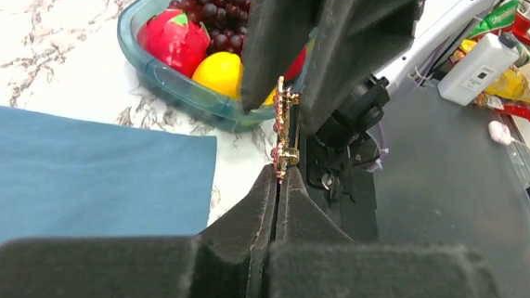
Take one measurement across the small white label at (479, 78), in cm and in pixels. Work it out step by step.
True span ≈ 6.3 cm
Edges: (470, 88), (492, 67)
Span in the image = √((492 - 470)² + (88 - 67)²) = 30 px
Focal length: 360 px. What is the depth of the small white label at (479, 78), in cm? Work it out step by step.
Depth = focal length × true span / span in the image = 360 × 6.3 / 30 = 75.6 cm
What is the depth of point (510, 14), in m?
0.961
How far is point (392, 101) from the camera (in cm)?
74.1
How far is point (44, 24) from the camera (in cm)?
49.7
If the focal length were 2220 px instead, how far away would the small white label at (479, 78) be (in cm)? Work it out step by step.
Depth = focal length × true span / span in the image = 2220 × 6.3 / 30 = 466.2 cm
